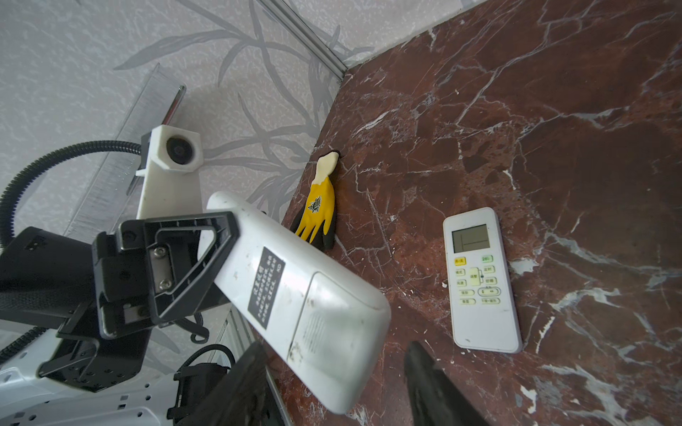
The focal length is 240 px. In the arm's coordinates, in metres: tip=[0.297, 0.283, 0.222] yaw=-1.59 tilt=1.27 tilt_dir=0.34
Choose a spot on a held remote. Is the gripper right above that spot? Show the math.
Held remote: at (295, 288)
Where the gripper would land: (338, 353)
Offset right in the image ≈ -0.012 m
Offset up in the image ≈ 0.025 m
Image right, in the arm's axes = (cos(yaw), sin(yaw)) = (cos(-1.59), sin(-1.59)) = (-0.019, -1.000)
Image up, in the arm's axes = (-sin(yaw), cos(yaw)) = (1.000, -0.019)
Move = offset right × image right + offset up × image up = -0.012 × (-0.019, -1.000) + 0.025 × (1.000, -0.019) = (0.025, 0.012) m
Target = tip + move = (0.297, 0.283) + (0.025, 0.012) = (0.322, 0.295) m
Distance to move = √(0.025² + 0.012²) = 0.028 m
Lined up (within 0.02 m)? 0.028 ≥ 0.02, so no
